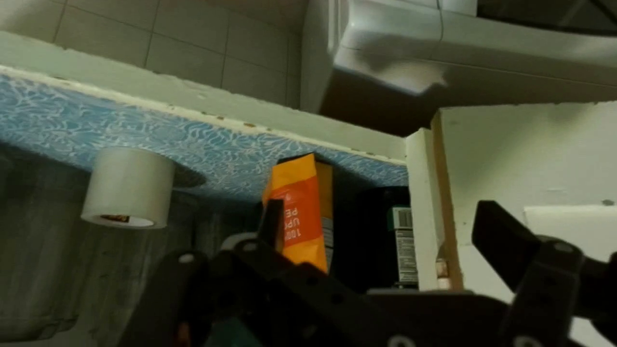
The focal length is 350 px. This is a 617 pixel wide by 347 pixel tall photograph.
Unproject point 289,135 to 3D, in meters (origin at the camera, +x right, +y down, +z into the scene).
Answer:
(-0.014, -0.026, 0.235)

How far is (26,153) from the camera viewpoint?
26.4 cm

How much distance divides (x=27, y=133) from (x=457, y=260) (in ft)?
0.94

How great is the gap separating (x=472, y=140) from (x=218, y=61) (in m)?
0.45

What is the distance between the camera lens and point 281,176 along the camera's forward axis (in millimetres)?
261

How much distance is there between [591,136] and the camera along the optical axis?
228 millimetres

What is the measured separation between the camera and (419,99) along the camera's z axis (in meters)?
0.37

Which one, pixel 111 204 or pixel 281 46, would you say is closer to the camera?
pixel 111 204

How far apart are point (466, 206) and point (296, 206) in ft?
0.36

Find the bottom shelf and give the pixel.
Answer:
(217, 152)

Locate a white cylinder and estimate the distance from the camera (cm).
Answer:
[132, 180], 25.3 cm

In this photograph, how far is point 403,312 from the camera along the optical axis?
0.09 meters

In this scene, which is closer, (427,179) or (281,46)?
(427,179)

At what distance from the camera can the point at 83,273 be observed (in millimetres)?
374

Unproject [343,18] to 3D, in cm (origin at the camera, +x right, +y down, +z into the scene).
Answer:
(2.7, -13.1, 29.8)

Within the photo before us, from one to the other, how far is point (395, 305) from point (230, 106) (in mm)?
163

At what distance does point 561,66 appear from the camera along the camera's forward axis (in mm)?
315

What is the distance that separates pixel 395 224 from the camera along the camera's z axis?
311 millimetres

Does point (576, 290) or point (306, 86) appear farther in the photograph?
point (306, 86)
